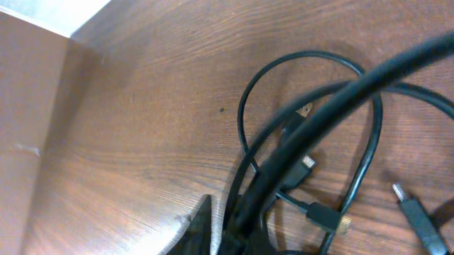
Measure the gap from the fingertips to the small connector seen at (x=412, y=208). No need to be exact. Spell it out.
twelve centimetres

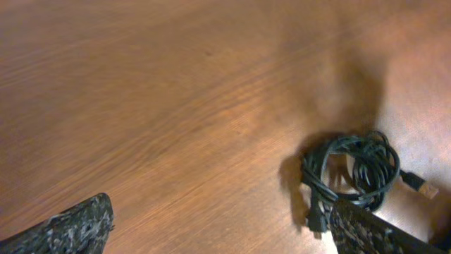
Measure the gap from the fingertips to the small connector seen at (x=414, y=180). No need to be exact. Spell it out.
twenty-seven centimetres

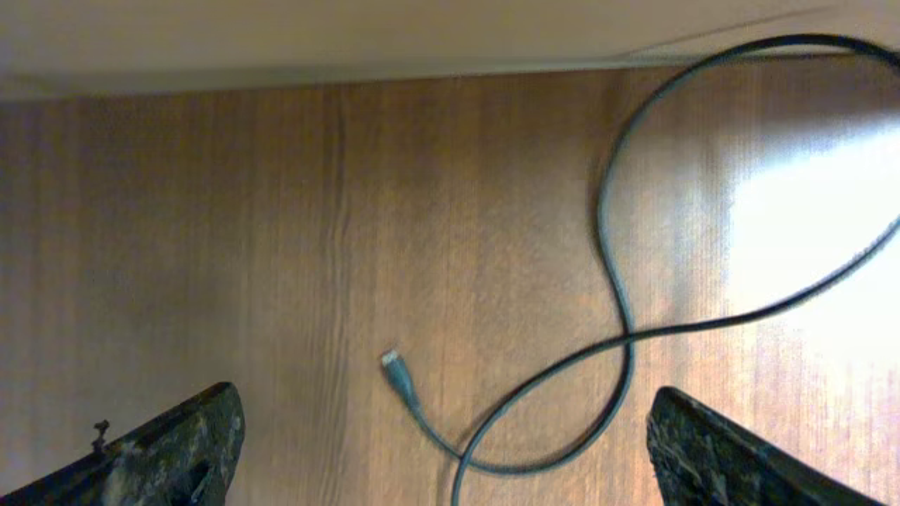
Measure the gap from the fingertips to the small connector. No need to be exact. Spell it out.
twenty-seven centimetres

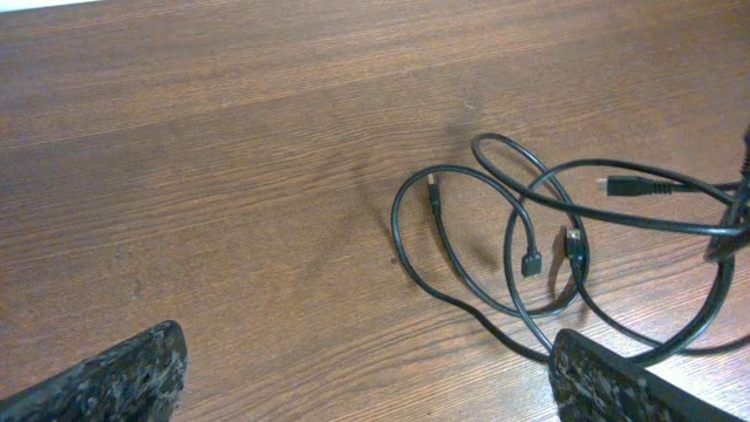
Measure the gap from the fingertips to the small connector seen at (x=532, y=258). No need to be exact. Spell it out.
twenty-nine centimetres

